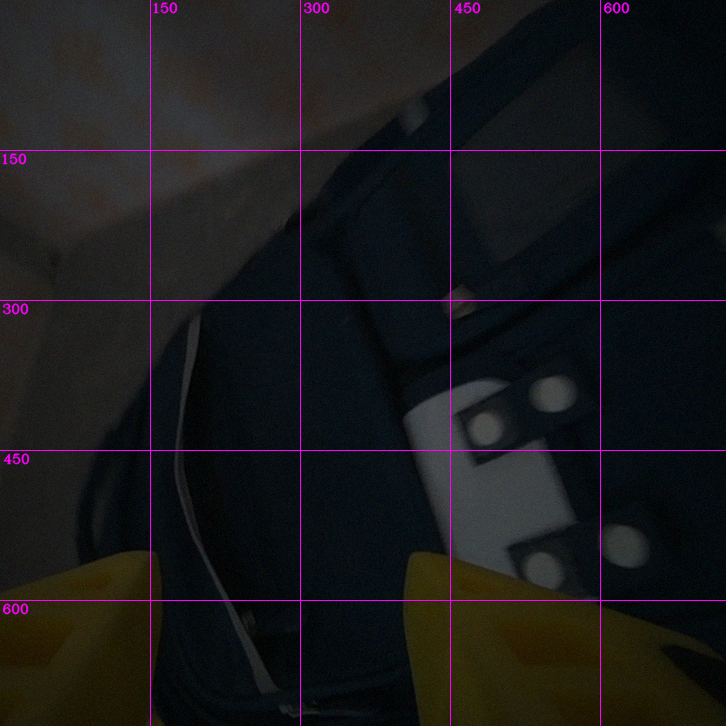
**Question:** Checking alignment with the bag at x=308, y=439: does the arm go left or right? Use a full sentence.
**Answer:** For alignment with the bag at x=308, y=439, the direction of travel is right.

